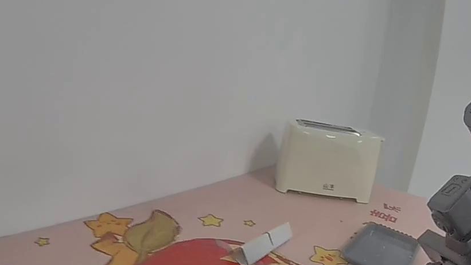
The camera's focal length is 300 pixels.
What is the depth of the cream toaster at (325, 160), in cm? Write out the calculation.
Real size ~ 22.9 cm
Edges: (279, 153), (376, 169)
Size in pixels = sqrt((376 - 279)**2 + (169 - 153)**2) = 98 px
Distance = focal length * real size / size in pixels = 300 * 22.9 / 98 = 70.1 cm
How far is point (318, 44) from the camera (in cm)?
91.8
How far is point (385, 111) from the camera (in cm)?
157.2
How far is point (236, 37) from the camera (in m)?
0.616
